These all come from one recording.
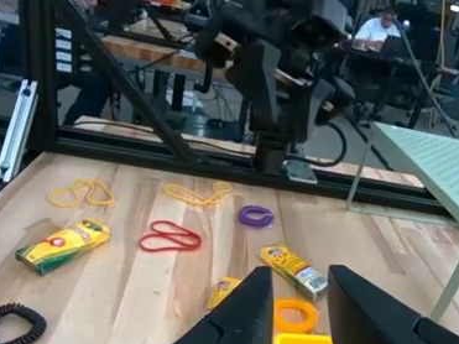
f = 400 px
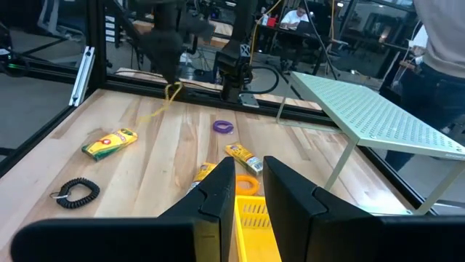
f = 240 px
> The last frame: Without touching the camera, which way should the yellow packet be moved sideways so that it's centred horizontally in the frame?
Right.
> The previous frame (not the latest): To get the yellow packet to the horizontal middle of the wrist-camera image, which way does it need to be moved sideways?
Right.
